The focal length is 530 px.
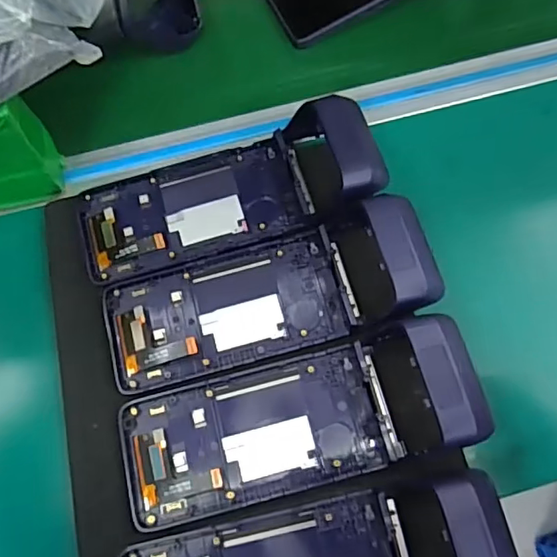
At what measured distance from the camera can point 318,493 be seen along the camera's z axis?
327 millimetres

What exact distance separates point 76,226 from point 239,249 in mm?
126

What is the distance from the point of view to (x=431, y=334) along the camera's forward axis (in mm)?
314

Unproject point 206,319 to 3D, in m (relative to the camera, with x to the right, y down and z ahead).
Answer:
(-0.051, 0.029, 0.371)

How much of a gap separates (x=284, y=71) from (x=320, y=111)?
0.475 feet

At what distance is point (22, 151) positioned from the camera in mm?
362

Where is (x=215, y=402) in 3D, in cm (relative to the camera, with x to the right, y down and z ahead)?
(-4.2, 8.2, 34.8)

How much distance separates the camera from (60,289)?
1.257ft

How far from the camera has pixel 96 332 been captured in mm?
367

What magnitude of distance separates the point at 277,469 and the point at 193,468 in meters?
0.05

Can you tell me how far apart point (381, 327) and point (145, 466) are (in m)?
0.17

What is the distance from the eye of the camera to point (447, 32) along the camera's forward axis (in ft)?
1.62

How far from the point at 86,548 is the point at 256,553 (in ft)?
0.34

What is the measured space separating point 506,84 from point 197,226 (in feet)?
0.96

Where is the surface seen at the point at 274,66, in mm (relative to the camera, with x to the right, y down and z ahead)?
(-3, -197, 490)

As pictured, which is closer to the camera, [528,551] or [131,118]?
[131,118]

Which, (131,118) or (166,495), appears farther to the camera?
(131,118)

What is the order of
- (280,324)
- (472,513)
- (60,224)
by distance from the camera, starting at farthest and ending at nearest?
(60,224) > (280,324) > (472,513)

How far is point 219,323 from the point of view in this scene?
37.0cm

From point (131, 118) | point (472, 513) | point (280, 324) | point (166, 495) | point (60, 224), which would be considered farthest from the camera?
point (131, 118)

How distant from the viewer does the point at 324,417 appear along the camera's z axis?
1.126ft

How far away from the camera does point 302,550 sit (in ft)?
1.04

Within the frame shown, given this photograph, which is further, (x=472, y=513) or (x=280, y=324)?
(x=280, y=324)
